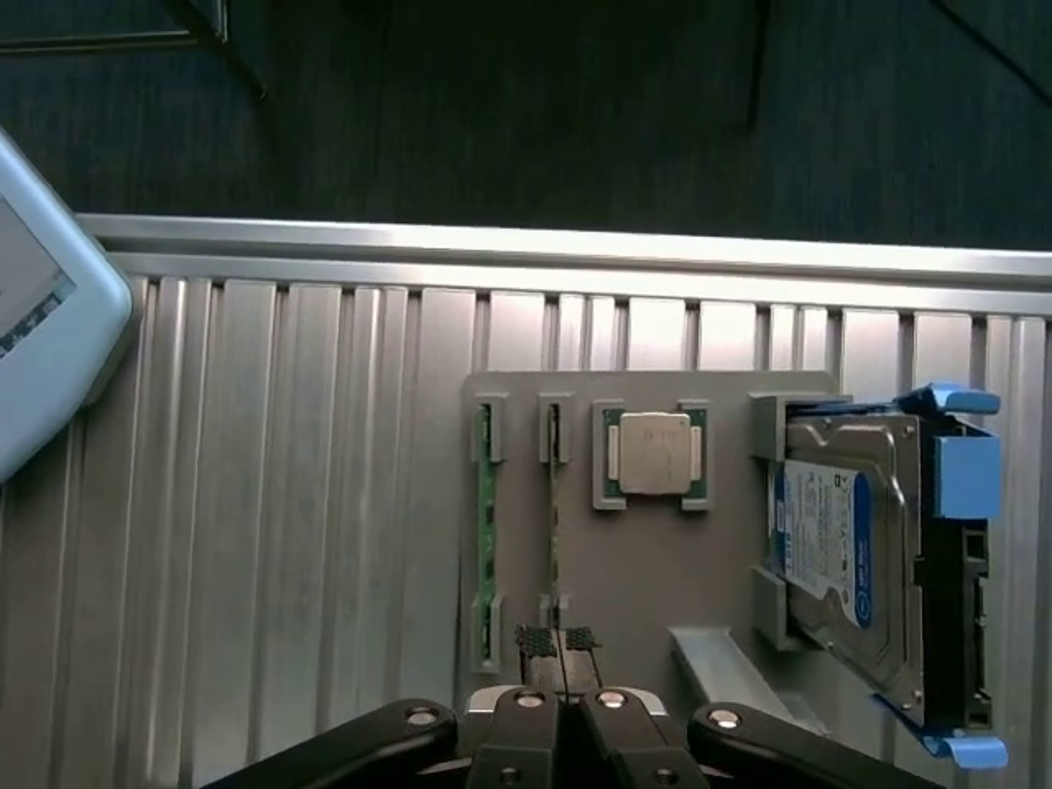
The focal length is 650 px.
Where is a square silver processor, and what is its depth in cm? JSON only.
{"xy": [655, 459], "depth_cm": 34.5}
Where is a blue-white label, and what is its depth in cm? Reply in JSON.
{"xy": [824, 541], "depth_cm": 27.6}
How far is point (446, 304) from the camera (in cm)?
37.4
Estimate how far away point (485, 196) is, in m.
1.233
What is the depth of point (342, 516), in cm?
37.0
